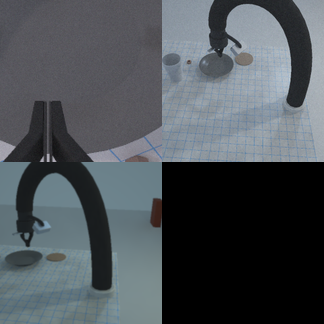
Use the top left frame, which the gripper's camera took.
* **range to the plate near [75, 37] (m):** 0.19
* **spatial distance pixel [76, 93] to the plate near [75, 37] (m):** 0.05
* **viewer distance to pixel [52, 35] (m):** 0.19
* **less depth (pixel [6, 4] vs pixel [76, 93]):** pixel [6, 4]
* **camera range to pixel [11, 120] (m):** 0.21
* **Euclidean pixel [11, 120]–pixel [9, 40] (m):** 0.06
* **more distant of pixel [9, 40] / pixel [108, 142]:** pixel [108, 142]
